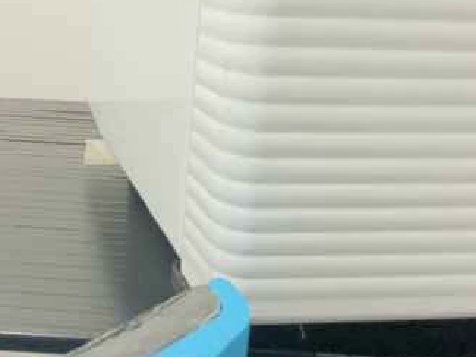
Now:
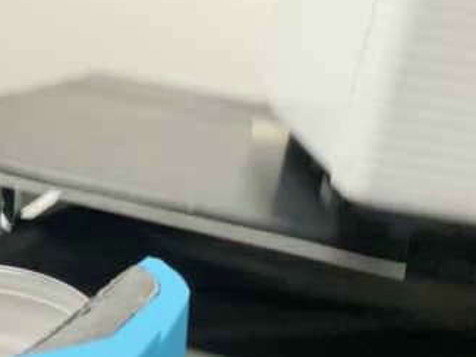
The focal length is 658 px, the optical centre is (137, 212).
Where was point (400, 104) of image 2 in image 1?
[278, 163]
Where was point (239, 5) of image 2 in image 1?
out of view
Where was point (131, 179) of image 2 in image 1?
out of view
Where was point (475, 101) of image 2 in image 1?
[393, 143]
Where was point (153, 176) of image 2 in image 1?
out of view
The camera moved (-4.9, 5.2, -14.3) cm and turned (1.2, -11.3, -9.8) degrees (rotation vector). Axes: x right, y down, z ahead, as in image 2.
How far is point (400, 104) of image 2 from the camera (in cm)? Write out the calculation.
In image 1: (278, 163)
Lens distortion: small
Corrected for the turn = (278, 163) rotated by (-1.2, 11.3, 9.8) degrees = (427, 212)
Parallax in y = 212 - 104 = 108 px
Pixels from centre = 212 - 212 = 0 px
Depth = (focal length × move down - pixels from centre × move ahead) / parallax = (658 × 5.2 - 0 × (-14.3)) / 108 = (3421.6 - 0) / 108 = 3421.6 / 108 = 31.7 cm
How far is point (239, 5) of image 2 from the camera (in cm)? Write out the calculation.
In image 1: out of view, so can't triangulate
Estimated depth ≈ 109.1 cm
